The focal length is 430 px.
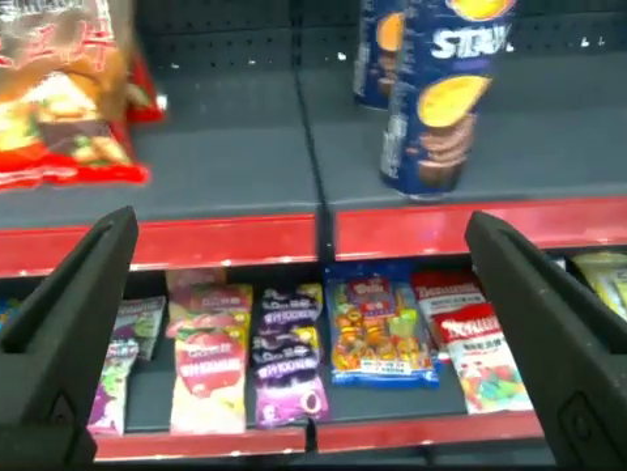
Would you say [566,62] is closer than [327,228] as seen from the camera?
No

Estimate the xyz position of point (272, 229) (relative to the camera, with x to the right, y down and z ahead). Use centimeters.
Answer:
(-3.3, -0.4, 34.5)

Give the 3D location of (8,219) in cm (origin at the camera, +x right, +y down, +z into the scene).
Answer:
(-24.9, -1.3, 32.8)

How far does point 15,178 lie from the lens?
35.8 cm

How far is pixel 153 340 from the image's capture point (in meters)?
0.685

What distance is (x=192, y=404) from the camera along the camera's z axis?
61.7 centimetres

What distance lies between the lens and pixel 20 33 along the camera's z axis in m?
0.365

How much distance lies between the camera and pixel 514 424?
66.8 cm

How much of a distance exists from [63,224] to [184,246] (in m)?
0.099

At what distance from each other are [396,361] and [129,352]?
0.414 meters

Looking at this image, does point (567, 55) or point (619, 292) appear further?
point (619, 292)

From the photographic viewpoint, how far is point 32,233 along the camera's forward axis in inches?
12.71

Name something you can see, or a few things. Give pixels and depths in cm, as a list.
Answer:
- blue can (438, 90): 30.0 cm

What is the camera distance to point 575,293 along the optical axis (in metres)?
0.100

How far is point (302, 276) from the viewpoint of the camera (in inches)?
31.05

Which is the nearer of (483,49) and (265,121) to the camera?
(483,49)

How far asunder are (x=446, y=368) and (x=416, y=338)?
2.50 inches

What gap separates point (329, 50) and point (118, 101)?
28.1 centimetres
